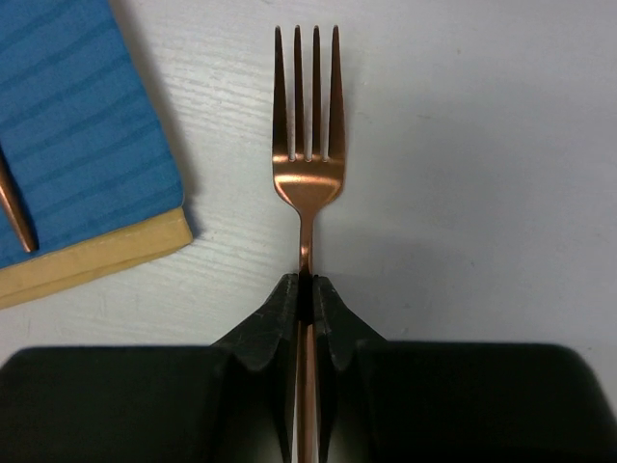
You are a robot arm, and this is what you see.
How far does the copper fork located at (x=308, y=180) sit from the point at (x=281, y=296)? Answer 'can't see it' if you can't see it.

About 4.3cm.

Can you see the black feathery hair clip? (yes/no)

no

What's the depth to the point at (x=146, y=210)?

Roughly 14.0cm from the viewpoint.

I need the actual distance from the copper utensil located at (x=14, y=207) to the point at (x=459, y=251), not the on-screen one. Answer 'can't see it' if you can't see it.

About 17.1cm apart.

